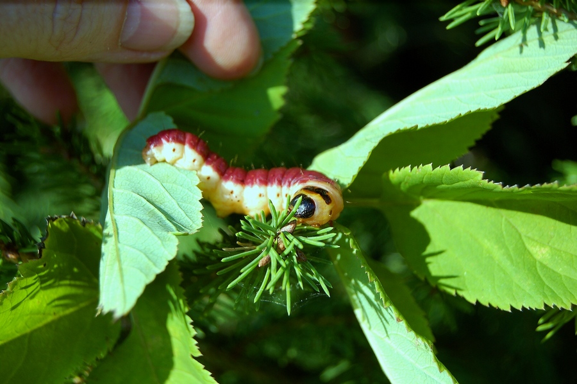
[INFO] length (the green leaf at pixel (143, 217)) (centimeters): 4.5
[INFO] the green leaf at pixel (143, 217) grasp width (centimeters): 2.0
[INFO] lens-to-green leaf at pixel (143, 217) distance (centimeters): 13.8
